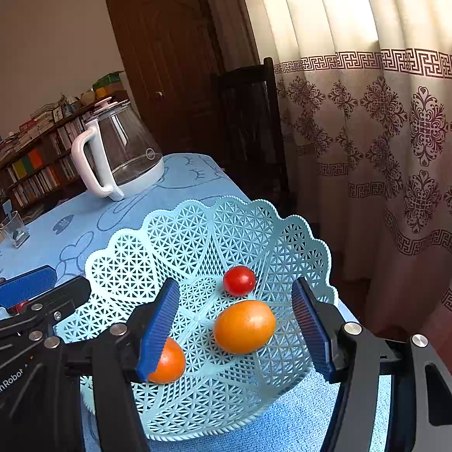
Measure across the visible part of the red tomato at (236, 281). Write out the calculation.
Real span ≈ 2.8 cm
Opposite edges: (222, 281), (256, 281)
Span in the image = 256 - 222 = 34 px
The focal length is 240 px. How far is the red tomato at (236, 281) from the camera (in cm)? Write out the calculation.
Depth = focal length × real span / span in the image = 240 × 2.8 / 34 = 19.8 cm
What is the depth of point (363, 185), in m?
0.657
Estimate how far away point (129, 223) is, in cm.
35.4
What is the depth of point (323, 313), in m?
0.085
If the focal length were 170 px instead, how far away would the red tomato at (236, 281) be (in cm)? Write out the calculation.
Depth = focal length × real span / span in the image = 170 × 2.8 / 34 = 14.0 cm
